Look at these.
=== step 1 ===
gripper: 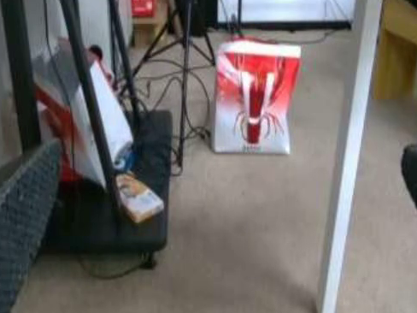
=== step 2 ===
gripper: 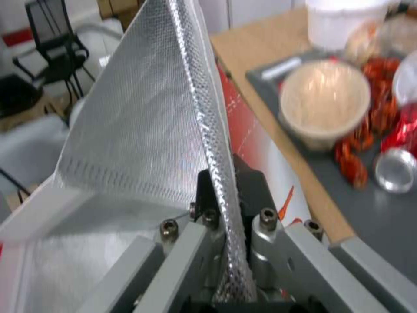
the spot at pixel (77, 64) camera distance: 201.0 centimeters.
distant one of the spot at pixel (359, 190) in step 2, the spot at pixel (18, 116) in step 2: The spot at pixel (18, 116) in step 2.
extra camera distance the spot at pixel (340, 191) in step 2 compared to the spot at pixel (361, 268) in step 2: 25.9 centimeters.
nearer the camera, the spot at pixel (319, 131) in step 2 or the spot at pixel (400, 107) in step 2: The spot at pixel (319, 131) in step 2.
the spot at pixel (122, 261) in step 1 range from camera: 110.9 centimeters.
